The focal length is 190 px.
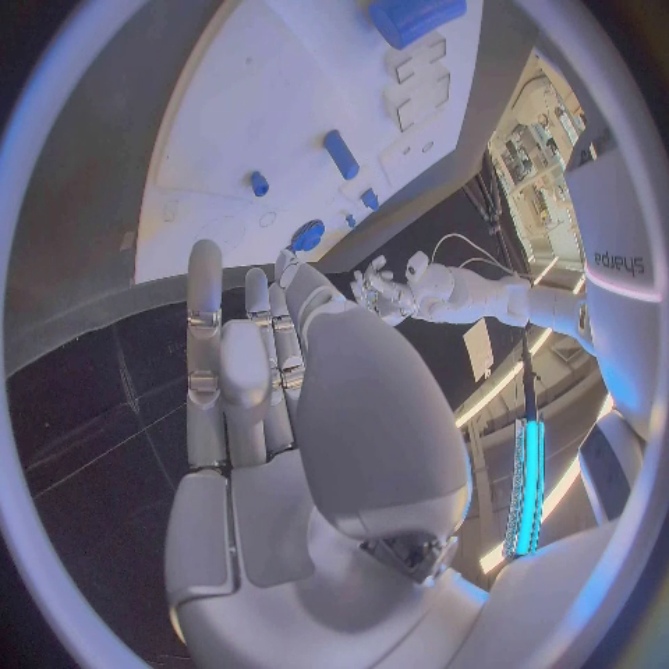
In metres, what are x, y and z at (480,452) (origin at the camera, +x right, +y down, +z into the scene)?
(2.080, 1.299, 1.879)

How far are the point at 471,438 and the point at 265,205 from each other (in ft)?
10.268

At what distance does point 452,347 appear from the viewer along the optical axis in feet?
3.326

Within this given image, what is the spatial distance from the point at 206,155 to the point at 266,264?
0.220 metres

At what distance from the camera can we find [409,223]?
26.92 inches

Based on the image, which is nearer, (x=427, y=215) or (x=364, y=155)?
(x=364, y=155)

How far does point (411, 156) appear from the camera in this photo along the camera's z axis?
23.1 centimetres

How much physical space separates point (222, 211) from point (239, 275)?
0.141 metres

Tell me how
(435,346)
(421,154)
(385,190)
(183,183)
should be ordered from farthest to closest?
(435,346)
(385,190)
(421,154)
(183,183)

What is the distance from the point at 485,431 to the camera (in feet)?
6.681

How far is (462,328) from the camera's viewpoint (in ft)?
3.292

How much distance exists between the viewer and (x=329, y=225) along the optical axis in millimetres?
330

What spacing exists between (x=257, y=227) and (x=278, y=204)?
0.039m

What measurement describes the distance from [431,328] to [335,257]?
30.35 inches

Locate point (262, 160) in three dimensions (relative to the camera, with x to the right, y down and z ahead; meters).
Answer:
(-0.059, -0.124, 0.136)

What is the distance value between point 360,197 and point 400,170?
0.084 meters

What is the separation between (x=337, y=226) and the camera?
1.173 feet

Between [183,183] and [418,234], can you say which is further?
[418,234]

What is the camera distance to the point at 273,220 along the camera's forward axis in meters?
0.228

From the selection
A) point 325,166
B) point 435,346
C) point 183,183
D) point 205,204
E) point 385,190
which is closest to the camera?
point 183,183

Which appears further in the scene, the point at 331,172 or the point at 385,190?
the point at 385,190

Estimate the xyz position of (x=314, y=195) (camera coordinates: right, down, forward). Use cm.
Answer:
(-1.9, -14.8, 22.6)

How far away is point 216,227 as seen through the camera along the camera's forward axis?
0.174m
